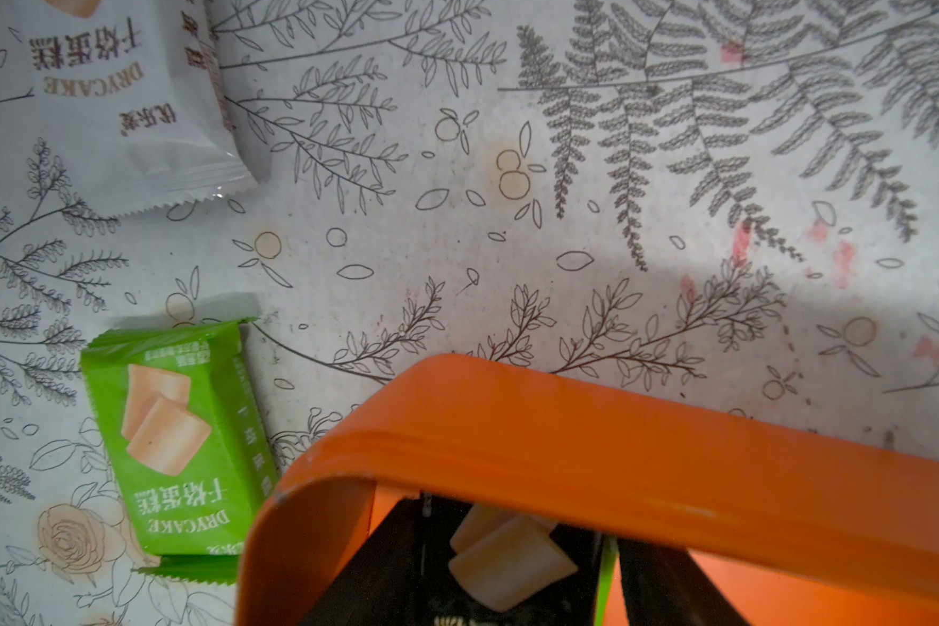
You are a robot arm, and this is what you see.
Input: gap between jaw tips and the white packet at pixel <107, 98>? Reply in plain English.
Output: Measured at the fingertips, my distance to the white packet at pixel <107, 98> is 149 millimeters.
Input: gap between jaw tips and the loose green packet at pixel <179, 436>? Reply in plain English.
Output: Measured at the fingertips, my distance to the loose green packet at pixel <179, 436> is 100 millimeters.
